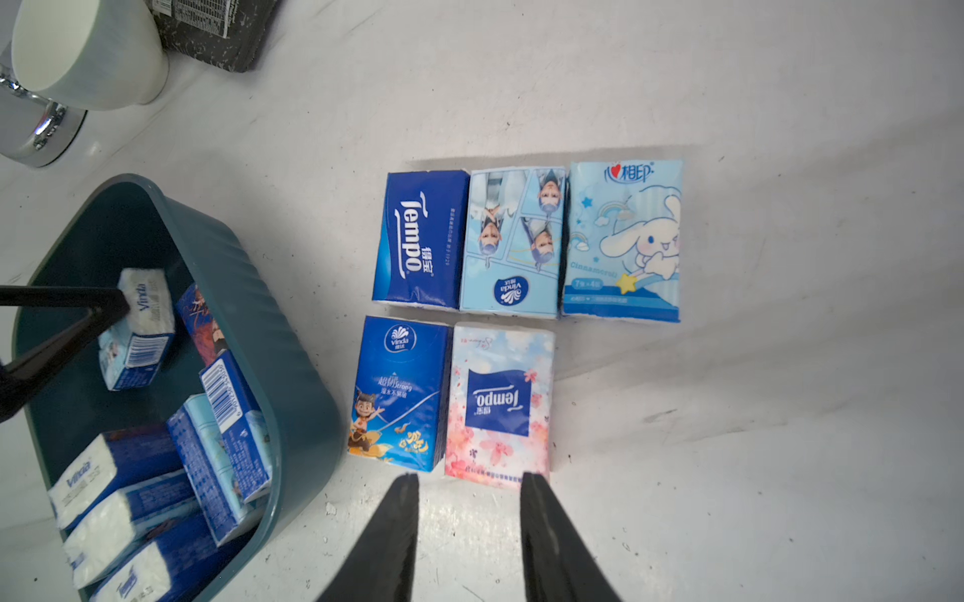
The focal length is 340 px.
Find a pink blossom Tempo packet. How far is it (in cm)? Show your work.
Pixel: (500, 390)
Endpoints: (449, 403), (549, 409)
Size in the image = sqrt((549 - 449)^2 + (409 - 403)^2) = 100 px
Physical size: about 5.1 cm
Depth = focal length * physical size / size in the image = 340 * 5.1 / 100 = 17.3 cm
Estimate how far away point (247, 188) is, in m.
0.274
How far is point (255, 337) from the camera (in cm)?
19.1
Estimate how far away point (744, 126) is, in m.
0.173
